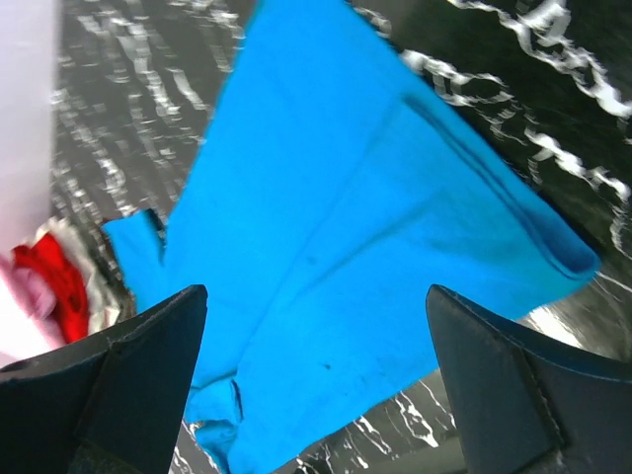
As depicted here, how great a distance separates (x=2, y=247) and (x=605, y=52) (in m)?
1.037

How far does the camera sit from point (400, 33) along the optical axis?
242 mm

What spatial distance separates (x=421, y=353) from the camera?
0.307 m

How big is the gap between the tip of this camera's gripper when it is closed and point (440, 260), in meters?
0.149

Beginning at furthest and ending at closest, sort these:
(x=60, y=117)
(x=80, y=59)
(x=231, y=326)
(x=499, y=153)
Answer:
(x=60, y=117), (x=80, y=59), (x=231, y=326), (x=499, y=153)

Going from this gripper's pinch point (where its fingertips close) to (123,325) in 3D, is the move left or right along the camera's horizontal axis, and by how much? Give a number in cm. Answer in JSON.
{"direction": "left", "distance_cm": 5.0}

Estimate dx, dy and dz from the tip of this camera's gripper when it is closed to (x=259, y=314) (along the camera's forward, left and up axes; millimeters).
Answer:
(283, 66, -62)

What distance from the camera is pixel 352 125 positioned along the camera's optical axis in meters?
0.284

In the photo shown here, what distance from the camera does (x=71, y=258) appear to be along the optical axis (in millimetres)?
711

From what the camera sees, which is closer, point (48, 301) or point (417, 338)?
point (417, 338)

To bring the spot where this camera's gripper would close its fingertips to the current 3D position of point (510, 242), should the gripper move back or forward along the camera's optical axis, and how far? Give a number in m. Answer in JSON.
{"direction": "forward", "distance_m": 0.085}

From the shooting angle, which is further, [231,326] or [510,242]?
[231,326]

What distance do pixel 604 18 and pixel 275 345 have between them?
0.379 meters

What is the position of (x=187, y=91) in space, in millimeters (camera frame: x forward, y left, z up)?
(398, 138, 155)

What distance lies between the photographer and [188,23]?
0.366 meters

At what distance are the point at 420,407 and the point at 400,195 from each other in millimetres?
185

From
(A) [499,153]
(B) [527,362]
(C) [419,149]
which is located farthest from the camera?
(C) [419,149]

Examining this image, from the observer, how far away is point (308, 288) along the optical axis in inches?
14.47

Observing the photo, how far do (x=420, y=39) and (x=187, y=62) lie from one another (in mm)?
251

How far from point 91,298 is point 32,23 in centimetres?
43.1

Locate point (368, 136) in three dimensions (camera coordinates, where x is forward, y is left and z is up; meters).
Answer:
(0.277, -0.035, 0.075)

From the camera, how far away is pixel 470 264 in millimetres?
257

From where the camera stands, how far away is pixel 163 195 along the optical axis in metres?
0.494

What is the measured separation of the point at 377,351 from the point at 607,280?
7.12 inches

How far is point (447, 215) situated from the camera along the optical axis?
0.257 m

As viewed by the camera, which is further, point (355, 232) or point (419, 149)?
point (355, 232)

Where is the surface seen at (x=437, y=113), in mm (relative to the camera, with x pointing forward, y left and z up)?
(241, -74, 80)
